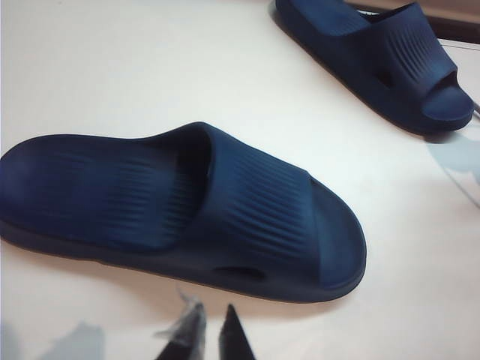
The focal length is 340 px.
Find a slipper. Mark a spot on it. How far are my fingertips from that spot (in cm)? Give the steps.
Where the fingertips would meet: at (213, 317), depth ≈ 9.5 cm
Slipper: at (185, 202), depth ≈ 24.5 cm
Ahead = object depth - fingertip depth = 24.5 - 9.5 = 15.0 cm
Right of the fingertips ≈ -3.5 cm
Down from the fingertips ≈ -2.2 cm
Total distance = √(ahead² + right² + down²) = √(15.0² + (-3.5)² + (-2.2)²) = 15.6 cm
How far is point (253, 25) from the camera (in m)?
0.43
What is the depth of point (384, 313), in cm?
27.0
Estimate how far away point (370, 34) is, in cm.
37.2
